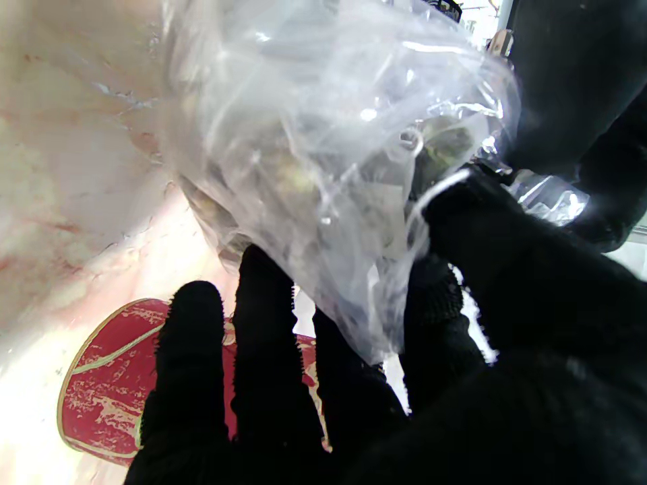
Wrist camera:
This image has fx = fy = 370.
| camera depth of the surface at [96, 25] | 8 inches. |
| the surface at [23, 170] → the surface at [15, 331] length | 3 inches. |
| camera range to the surface at [15, 331] | 7 inches. |
| d(the surface at [96, 25], the surface at [19, 153]) | 3 inches. |
| the surface at [23, 170]-the surface at [79, 425] closer to camera | The surface at [23, 170]. |
| the surface at [49, 348] depth from viewpoint | 8 inches. |
| distance from camera to the surface at [20, 462] | 8 inches. |
